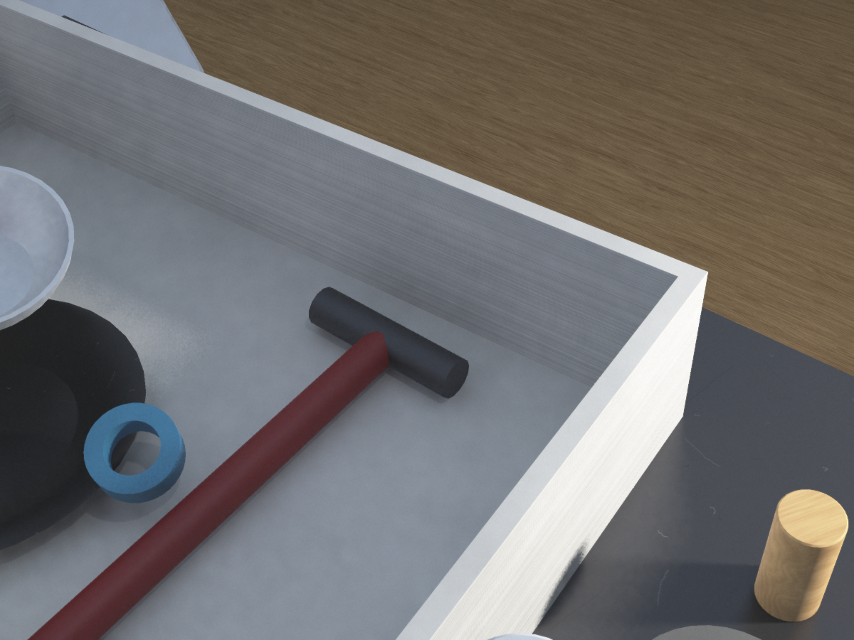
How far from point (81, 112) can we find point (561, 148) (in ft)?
5.347

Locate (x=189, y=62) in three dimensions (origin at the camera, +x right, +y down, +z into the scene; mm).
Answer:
(-377, -408, 1854)

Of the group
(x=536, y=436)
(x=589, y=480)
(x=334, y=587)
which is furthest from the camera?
(x=536, y=436)

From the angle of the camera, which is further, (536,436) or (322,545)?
(536,436)

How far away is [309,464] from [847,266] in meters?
1.670

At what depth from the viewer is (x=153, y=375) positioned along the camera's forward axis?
74.8cm

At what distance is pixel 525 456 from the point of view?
0.689 m

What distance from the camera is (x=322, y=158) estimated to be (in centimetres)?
74.2

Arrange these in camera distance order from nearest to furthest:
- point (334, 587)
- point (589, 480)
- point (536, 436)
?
point (589, 480) → point (334, 587) → point (536, 436)

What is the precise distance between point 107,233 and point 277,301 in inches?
5.99

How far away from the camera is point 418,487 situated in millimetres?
676

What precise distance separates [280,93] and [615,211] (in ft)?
2.688

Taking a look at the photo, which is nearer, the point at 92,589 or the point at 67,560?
the point at 92,589

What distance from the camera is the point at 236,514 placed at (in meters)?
0.668

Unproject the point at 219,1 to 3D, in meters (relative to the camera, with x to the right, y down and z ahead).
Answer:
(-0.512, -0.788, 2.886)

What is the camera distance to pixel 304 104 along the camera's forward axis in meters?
2.557

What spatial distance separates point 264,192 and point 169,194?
110mm

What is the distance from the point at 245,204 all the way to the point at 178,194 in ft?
0.245

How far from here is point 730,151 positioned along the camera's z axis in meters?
2.377

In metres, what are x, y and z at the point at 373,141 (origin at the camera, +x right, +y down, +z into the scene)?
(-0.033, -0.110, 0.718)

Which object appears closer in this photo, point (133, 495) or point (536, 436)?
point (133, 495)

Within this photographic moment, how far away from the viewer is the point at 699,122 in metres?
2.451

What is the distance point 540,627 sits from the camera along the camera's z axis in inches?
24.13
